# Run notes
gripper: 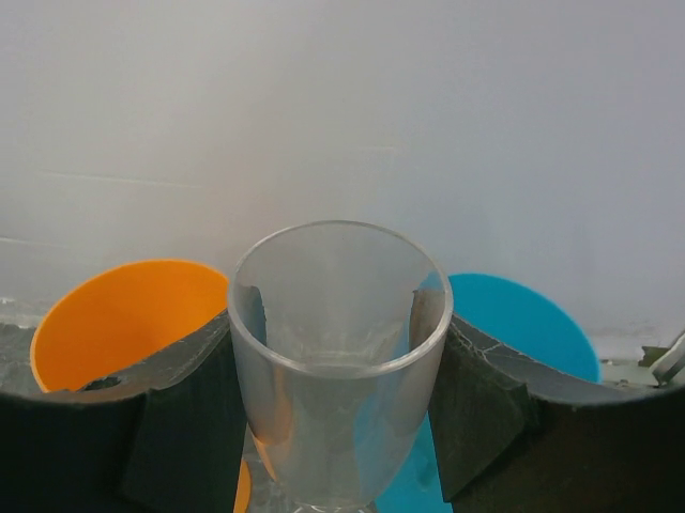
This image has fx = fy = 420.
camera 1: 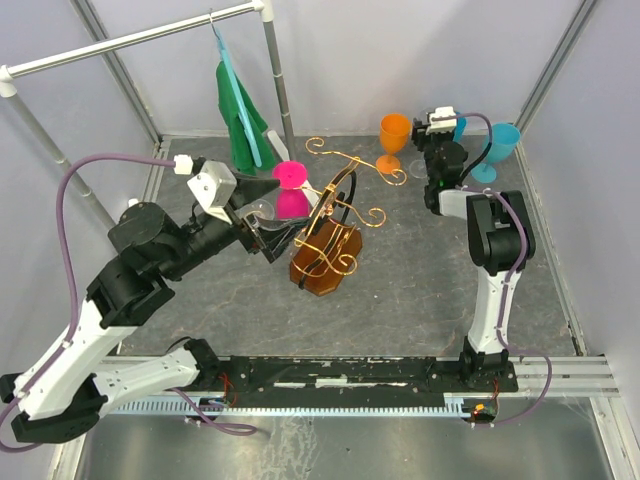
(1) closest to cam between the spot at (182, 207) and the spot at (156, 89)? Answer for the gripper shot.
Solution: The spot at (156, 89), I think.
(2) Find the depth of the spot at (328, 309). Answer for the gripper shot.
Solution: Approximately 13.8 cm.
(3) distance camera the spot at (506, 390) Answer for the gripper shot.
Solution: The spot at (506, 390) sits about 6.7 cm away.
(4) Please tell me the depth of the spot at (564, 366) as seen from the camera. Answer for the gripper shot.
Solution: About 19.5 cm from the camera.
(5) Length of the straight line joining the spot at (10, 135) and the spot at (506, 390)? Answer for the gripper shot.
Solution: Roughly 31.8 cm in a straight line.
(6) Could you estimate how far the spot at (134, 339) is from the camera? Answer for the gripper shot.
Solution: That's 20.4 cm.
